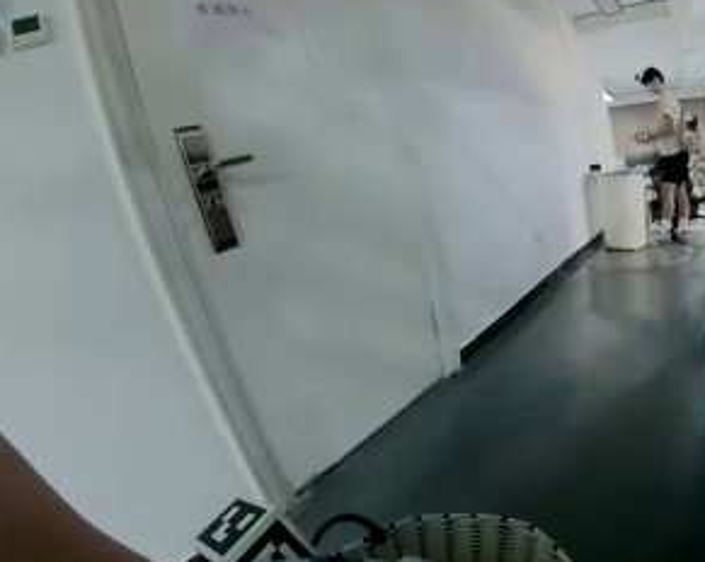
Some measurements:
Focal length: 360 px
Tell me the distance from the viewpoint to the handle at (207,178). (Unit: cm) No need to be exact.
94
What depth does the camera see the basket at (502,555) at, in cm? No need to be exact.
40
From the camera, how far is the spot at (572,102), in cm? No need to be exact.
309
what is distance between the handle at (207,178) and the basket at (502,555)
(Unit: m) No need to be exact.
1.04
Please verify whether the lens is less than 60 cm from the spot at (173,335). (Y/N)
N
